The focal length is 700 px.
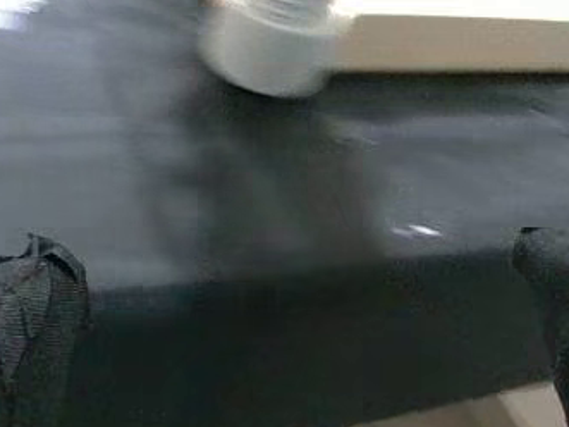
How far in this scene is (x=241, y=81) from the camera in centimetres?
27.2

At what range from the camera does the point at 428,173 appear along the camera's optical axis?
28.0 cm

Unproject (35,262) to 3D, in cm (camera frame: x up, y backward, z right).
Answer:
(-0.6, -8.5, -3.1)

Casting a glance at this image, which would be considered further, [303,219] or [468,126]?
[468,126]

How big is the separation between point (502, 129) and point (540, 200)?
0.043m

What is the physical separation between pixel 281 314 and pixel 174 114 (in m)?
0.085

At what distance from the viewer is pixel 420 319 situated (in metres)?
0.258

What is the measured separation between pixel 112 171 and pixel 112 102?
3.4 cm

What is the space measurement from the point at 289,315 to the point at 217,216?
4.0cm

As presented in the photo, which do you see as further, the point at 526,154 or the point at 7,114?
the point at 526,154

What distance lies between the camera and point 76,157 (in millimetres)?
222

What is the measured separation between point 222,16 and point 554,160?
0.540 feet

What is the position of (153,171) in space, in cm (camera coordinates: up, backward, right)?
(1.4, -23.0, -4.4)

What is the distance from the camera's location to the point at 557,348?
9.3 centimetres

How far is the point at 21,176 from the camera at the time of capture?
21.0 centimetres

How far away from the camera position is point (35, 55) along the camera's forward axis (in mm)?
248

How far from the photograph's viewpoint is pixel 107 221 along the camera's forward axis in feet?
0.688

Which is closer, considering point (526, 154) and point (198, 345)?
point (198, 345)

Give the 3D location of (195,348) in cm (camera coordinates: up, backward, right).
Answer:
(-4.2, -21.4, -2.8)

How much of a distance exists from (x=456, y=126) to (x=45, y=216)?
0.611ft

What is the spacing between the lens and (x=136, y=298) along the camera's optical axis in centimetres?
19.7
